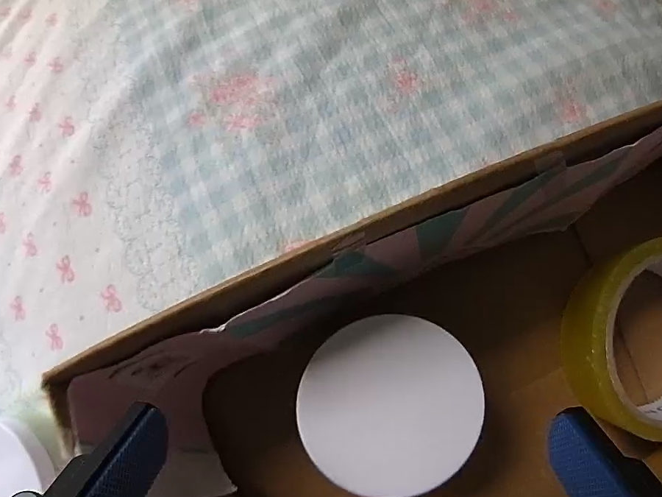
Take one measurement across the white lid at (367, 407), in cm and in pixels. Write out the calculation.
Actual size ≈ 6.8 cm
Opposite edges: (296, 407), (483, 407)
Size in the image = 483 - 296 = 187 px
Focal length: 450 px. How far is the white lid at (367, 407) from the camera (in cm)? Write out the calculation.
Distance from the camera = focal length · actual size / size in the image = 450 · 6.8 / 187 = 16.4 cm
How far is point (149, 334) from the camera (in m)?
0.122
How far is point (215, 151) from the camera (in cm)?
23.2
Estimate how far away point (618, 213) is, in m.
0.215
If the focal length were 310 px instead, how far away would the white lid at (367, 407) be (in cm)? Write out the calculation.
Distance from the camera = focal length · actual size / size in the image = 310 · 6.8 / 187 = 11.3 cm
